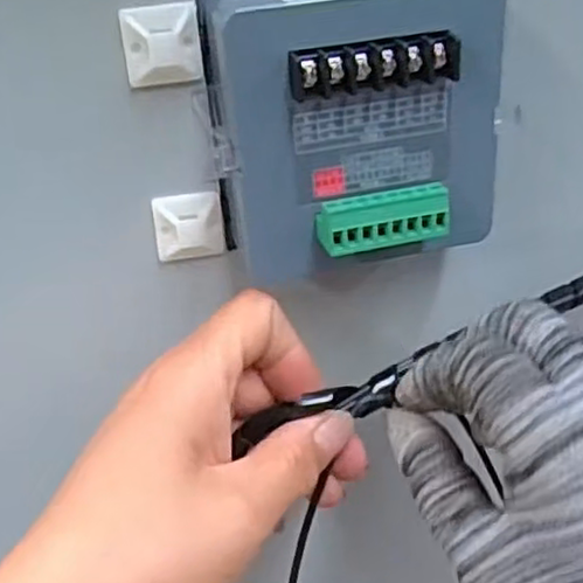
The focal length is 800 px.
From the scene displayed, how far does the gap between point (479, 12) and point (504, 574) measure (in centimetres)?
17.5

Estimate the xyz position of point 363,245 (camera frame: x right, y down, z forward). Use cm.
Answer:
(2.4, -1.5, 26.3)

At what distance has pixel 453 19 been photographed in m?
0.253

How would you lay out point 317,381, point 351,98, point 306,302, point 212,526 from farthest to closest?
point 306,302 > point 317,381 > point 351,98 > point 212,526

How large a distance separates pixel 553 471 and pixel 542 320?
0.170 feet

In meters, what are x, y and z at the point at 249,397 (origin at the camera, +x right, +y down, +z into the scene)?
(-0.015, 0.038, 0.285)

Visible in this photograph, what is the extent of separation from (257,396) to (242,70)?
0.369 ft

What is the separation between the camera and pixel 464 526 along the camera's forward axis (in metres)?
0.256

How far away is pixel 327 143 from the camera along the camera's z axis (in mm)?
261

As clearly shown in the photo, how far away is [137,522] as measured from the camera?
22.6 centimetres

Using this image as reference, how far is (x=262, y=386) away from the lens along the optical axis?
11.28 inches

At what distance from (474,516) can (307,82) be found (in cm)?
14.6

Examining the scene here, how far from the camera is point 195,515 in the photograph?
0.758ft

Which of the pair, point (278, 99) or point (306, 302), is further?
point (306, 302)

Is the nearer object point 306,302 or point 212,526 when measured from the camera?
point 212,526

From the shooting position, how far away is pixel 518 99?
365mm

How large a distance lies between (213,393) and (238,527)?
41 millimetres

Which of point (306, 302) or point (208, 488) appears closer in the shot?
point (208, 488)

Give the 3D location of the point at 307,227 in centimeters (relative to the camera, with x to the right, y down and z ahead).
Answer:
(0.6, -2.2, 27.3)

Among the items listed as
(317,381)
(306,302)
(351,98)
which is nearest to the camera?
(351,98)

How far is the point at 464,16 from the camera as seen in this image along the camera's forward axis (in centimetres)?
25.3

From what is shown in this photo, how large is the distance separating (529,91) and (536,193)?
0.159 feet

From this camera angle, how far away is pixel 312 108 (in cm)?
25.4
